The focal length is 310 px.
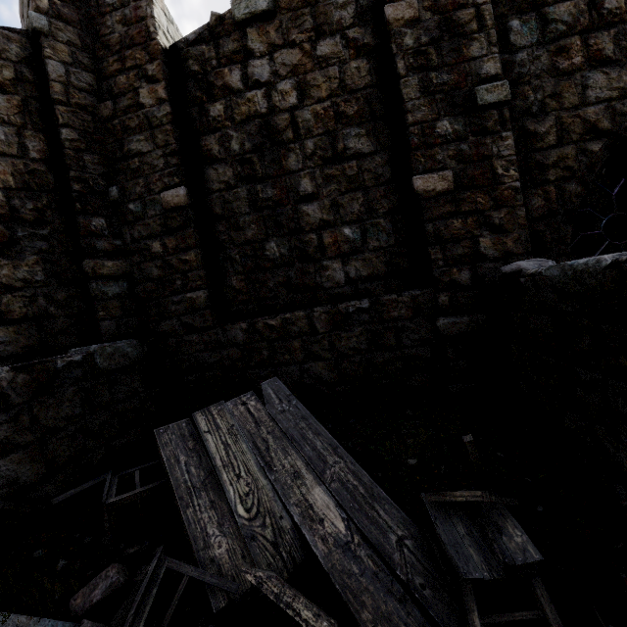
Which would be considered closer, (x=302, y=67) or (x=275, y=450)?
(x=275, y=450)

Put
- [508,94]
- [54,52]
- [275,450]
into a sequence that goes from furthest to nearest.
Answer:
[54,52] > [508,94] > [275,450]

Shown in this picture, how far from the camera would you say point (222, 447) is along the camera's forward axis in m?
3.10

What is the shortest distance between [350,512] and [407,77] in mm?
5239

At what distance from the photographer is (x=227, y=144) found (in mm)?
5102

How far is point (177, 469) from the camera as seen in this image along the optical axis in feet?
9.63

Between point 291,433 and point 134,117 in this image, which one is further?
point 134,117

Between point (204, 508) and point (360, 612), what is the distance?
138 cm

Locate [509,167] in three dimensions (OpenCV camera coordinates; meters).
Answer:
(2.61, -1.95, 4.17)

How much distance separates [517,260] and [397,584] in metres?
3.96

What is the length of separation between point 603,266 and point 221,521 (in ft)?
11.2

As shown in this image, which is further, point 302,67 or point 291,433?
point 302,67

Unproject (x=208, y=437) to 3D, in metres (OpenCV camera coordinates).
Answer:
(-1.08, 1.27, 3.20)

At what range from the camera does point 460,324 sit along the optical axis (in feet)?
14.2

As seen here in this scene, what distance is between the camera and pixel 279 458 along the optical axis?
2.97 meters

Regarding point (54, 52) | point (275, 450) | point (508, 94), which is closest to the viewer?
point (275, 450)

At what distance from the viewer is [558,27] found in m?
4.28

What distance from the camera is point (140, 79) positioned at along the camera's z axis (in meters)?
4.98

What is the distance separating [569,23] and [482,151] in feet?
7.04

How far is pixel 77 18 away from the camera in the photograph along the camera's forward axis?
5.00m

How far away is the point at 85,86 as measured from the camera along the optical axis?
16.4 ft

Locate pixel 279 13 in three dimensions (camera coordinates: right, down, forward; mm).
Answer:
(-524, -4654, 4859)

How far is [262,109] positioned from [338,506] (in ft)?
18.0
